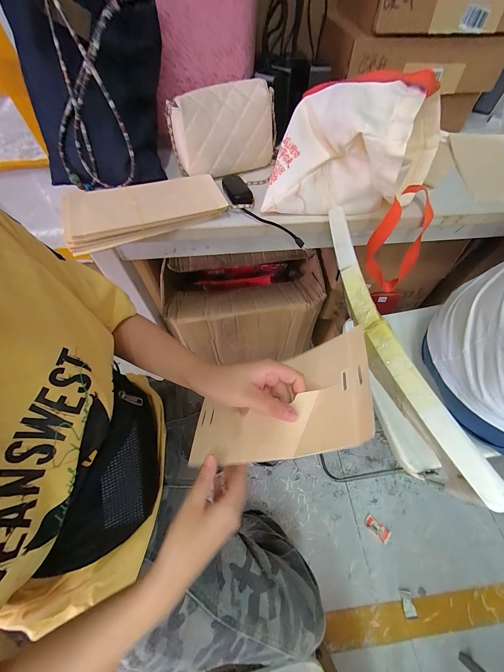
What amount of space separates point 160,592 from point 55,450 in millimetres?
162

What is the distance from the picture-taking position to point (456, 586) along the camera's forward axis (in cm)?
72.5

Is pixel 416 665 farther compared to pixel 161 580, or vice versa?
pixel 416 665

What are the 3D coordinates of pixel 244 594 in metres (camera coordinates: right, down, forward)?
(-0.011, 0.377, 0.369)

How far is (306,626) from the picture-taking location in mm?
372

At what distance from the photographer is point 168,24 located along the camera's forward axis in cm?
42.6

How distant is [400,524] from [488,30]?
4.153 ft

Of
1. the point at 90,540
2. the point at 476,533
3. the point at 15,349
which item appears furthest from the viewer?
the point at 476,533

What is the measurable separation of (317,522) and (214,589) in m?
0.573

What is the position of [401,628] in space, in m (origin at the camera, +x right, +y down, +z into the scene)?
(0.404, 0.789, 0.681)

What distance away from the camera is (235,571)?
1.254 feet

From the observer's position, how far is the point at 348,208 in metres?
0.466

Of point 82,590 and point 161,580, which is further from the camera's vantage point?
point 82,590

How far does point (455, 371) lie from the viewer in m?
0.515

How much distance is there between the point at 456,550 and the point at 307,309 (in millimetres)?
866

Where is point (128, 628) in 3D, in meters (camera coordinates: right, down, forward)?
(-0.106, 0.252, 0.217)

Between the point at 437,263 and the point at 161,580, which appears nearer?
the point at 161,580

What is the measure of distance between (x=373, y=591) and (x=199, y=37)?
4.464 feet

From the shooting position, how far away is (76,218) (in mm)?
480

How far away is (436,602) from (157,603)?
3.039 ft

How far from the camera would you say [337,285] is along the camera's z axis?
0.757 m

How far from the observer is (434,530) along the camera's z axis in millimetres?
798

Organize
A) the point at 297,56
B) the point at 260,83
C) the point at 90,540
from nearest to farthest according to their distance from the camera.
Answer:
the point at 90,540 < the point at 260,83 < the point at 297,56
